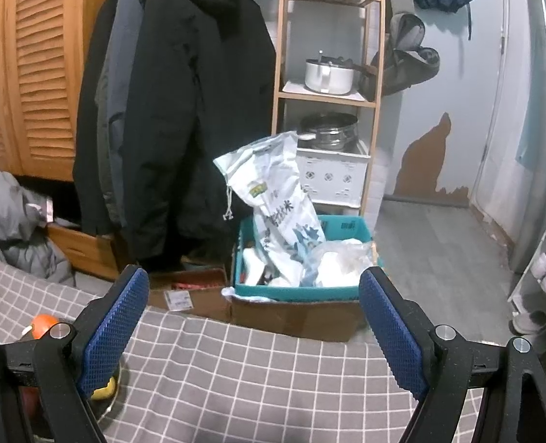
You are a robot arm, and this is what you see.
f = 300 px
| distance from camera to the spot at (488, 111) | 1374 mm |
| the spot at (264, 225) distance from lens | 685 mm |
| depth reading for the spot at (85, 281) | 1000 mm |
| the spot at (444, 301)/the spot at (227, 232) farther from lens | the spot at (444, 301) |
| the spot at (271, 338) z distance from camera | 486 mm |
| the spot at (504, 139) range from camera | 1341 mm |
